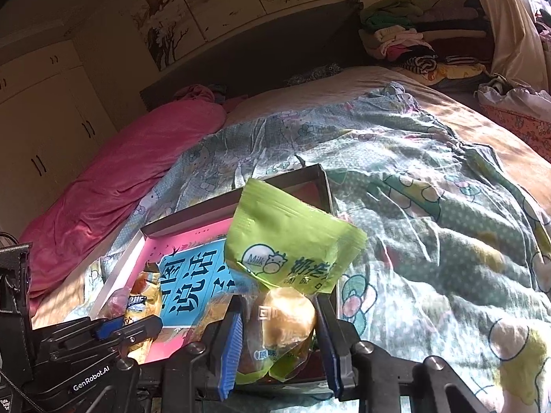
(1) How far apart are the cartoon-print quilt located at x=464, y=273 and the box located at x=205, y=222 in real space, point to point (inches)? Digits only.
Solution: 12.2
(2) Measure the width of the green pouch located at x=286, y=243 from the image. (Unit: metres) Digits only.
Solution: 0.057
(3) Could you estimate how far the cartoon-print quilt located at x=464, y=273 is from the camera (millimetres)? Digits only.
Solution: 138
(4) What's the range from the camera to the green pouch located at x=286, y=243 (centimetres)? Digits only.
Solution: 10.1
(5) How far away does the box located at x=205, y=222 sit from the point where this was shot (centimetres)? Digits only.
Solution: 32.8
